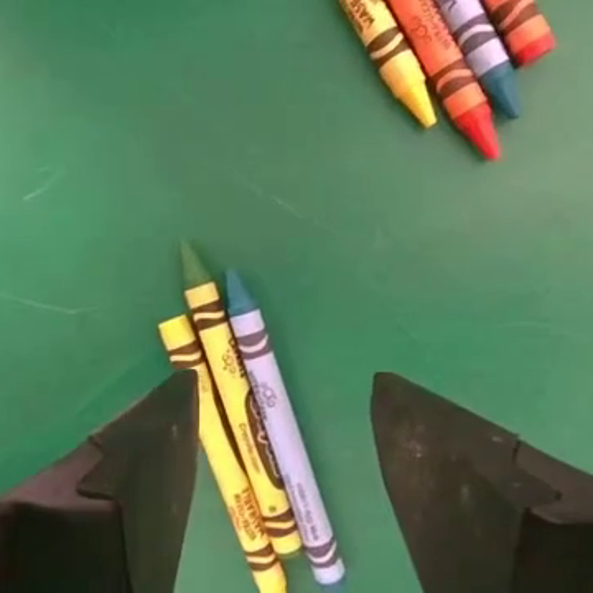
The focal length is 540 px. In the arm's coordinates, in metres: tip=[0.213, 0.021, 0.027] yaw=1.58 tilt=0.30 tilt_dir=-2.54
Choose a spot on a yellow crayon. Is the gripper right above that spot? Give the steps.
Yellow crayon: pixel (177, 331)
Going straight down, the gripper lands at: (299, 357)
Gap right in the picture ≈ -0.033 m
Gap up in the picture ≈ 0.007 m
Picture right, in the arm's axes = (cos(yaw), sin(yaw)) = (cos(1.58), sin(1.58)) = (-0.009, 1.000)
Picture up, in the arm's axes = (-sin(yaw), cos(yaw)) = (-1.000, -0.009)
Move = gap right × picture right + gap up × picture up = -0.033 × (-0.009, 1.000) + 0.007 × (-1.000, -0.009) = (-0.007, -0.033) m
Target = tip + move = (0.213, 0.021) + (-0.007, -0.033) = (0.206, -0.012) m
Length of the move = √((-0.007)² + (-0.033)²) = 0.034 m
Lined up (within 0.02 m)? 0.034 ≥ 0.02, so no
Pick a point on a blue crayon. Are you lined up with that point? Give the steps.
Blue crayon: pixel (246, 320)
Going straight down, the gripper lands at: (299, 357)
Gap right in the picture ≈ -0.014 m
Gap up in the picture ≈ 0.010 m
Picture right, in the arm's axes = (cos(yaw), sin(yaw)) = (cos(1.58), sin(1.58)) = (-0.009, 1.000)
Picture up, in the arm's axes = (-sin(yaw), cos(yaw)) = (-1.000, -0.009)
Move = gap right × picture right + gap up × picture up = -0.014 × (-0.009, 1.000) + 0.010 × (-1.000, -0.009) = (-0.010, -0.014) m
Target = tip + move = (0.213, 0.021) + (-0.010, -0.014) = (0.203, 0.007) m
Length of the move = √((-0.010)² + (-0.014)²) = 0.017 m
Lined up (within 0.02 m)? 0.017 < 0.02, so yes
